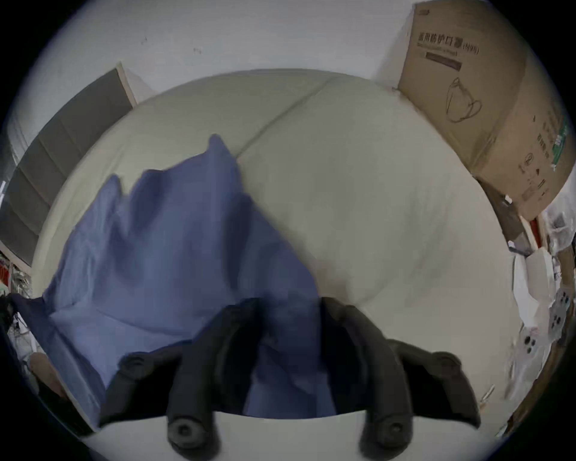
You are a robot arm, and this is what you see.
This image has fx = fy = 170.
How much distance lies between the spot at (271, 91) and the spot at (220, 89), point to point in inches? 5.7 in.
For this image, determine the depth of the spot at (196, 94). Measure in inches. 11.5 in.
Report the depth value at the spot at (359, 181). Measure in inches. 5.9 in.
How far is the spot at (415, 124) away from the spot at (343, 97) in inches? 6.3 in.
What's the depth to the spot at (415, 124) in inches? 9.5 in.
